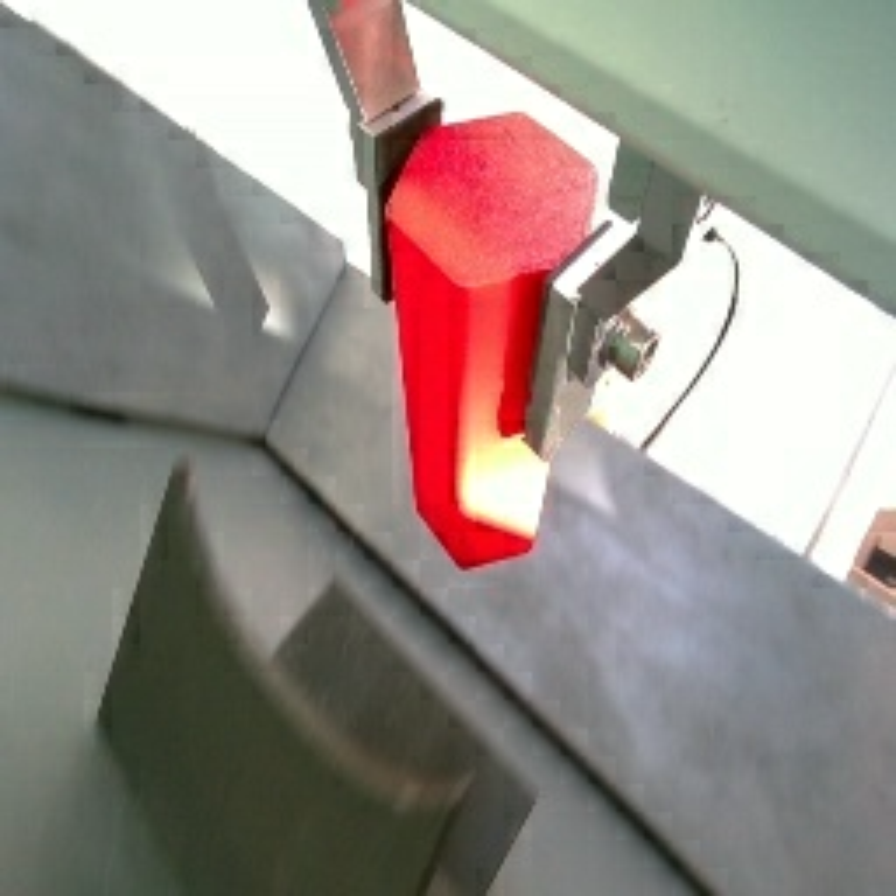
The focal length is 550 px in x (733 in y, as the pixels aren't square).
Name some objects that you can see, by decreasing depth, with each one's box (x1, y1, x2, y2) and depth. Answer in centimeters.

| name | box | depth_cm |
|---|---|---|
| gray curved block | [0, 7, 343, 434] | 40.3 |
| gray curved block | [102, 466, 466, 896] | 14.8 |

